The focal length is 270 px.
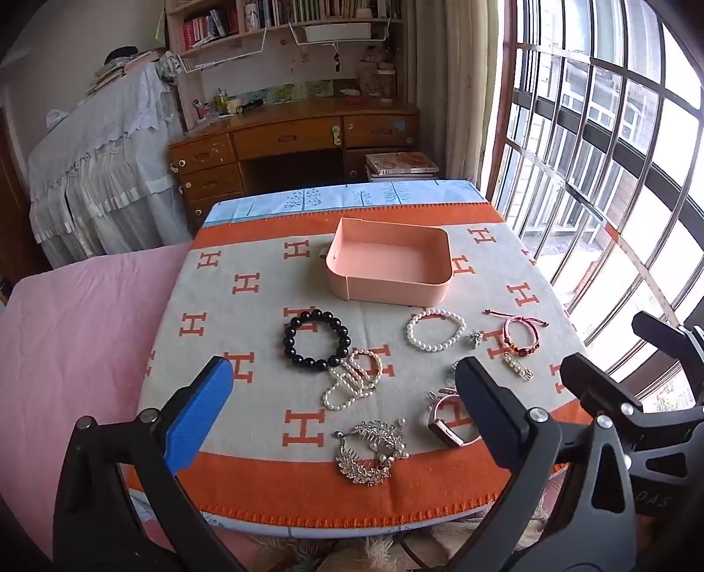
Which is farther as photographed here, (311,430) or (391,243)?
(391,243)

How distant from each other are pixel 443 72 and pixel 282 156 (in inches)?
32.96

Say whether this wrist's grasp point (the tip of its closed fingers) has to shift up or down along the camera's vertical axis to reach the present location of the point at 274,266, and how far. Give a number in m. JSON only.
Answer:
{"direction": "up", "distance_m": 0.052}

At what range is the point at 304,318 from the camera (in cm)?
35.8

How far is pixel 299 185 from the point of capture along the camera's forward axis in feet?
4.40

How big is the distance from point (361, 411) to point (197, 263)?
1.297 ft

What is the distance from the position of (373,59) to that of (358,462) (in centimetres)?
167.0

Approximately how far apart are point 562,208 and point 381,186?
22.30 inches

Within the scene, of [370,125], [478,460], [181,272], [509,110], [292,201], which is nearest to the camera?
[478,460]

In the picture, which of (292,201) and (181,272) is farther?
(292,201)

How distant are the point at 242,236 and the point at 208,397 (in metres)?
0.47

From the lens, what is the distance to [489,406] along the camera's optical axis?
0.08m

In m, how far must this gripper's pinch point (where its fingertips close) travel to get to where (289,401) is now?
0.20

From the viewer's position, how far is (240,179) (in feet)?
3.83

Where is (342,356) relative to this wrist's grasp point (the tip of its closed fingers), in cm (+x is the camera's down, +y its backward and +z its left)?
(6.1, -18.5, 0.2)

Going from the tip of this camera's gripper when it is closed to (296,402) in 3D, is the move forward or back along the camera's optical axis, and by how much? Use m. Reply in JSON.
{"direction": "forward", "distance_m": 0.153}

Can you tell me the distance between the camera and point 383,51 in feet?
3.57

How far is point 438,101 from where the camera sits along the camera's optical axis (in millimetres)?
842

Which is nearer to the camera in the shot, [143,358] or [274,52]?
[143,358]

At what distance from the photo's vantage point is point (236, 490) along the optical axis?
20.6 cm

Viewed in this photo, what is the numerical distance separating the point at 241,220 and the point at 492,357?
534 mm

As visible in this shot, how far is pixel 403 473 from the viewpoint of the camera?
0.719ft

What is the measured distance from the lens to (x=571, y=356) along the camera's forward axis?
0.09m

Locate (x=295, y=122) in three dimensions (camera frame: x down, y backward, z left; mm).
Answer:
(-651, -1005, 209)

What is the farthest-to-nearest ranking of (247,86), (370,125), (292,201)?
(247,86), (370,125), (292,201)

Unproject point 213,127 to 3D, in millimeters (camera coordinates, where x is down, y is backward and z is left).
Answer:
(-721, -1057, 637)

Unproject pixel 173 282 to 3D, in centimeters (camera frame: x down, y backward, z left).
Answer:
(1.5, -60.3, 44.6)
